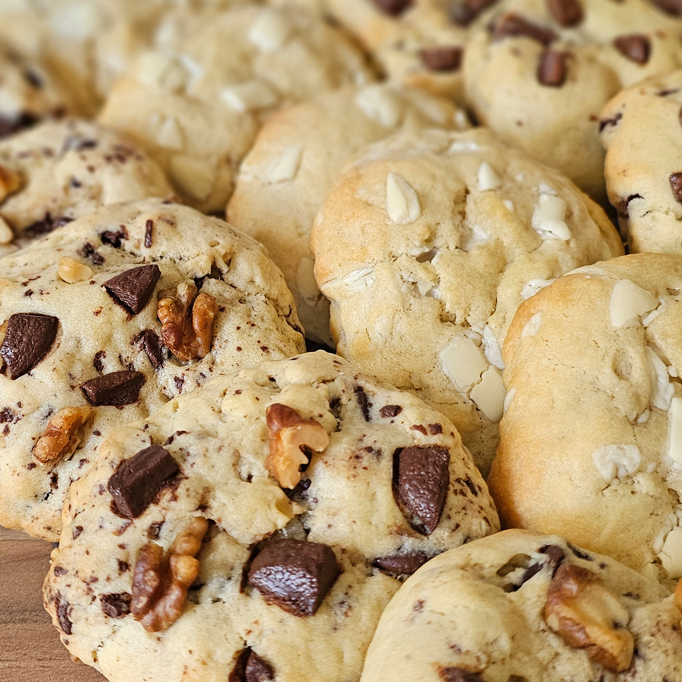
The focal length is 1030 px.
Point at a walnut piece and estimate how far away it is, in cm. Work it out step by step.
Position in the image: (165, 577)
Endpoints: (142, 625), (197, 516)
Apparent size = √((197 - 142)² + (625 - 516)²) = 122 px
Physical size ≈ 2.3 cm
Distance from the camera = focal length · physical size / apparent size = 1030 · 2.3 / 122 = 19.4 cm
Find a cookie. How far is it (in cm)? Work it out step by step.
Position in the image: (447, 263)
Endpoints: (406, 388), (488, 131)
Apparent size = √((488 - 406)² + (388 - 131)²) = 270 px
Physical size ≈ 6.5 cm
Distance from the camera = focal length · physical size / apparent size = 1030 · 6.5 / 270 = 24.8 cm
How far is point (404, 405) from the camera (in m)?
0.217
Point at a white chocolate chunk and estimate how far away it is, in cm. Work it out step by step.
Position in the image: (463, 363)
Endpoints: (457, 336), (467, 392)
Apparent size = √((467 - 457)² + (392 - 336)²) = 57 px
Physical size ≈ 1.3 cm
Distance from the camera = focal length · physical size / apparent size = 1030 · 1.3 / 57 = 23.5 cm
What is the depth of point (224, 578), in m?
0.200
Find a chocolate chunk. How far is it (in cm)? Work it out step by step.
Position in the image: (294, 574)
Endpoints: (248, 573), (337, 576)
Apparent size = √((337 - 248)² + (576 - 573)²) = 89 px
Physical size ≈ 1.7 cm
Distance from the camera = focal length · physical size / apparent size = 1030 · 1.7 / 89 = 19.7 cm
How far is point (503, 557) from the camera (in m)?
0.198
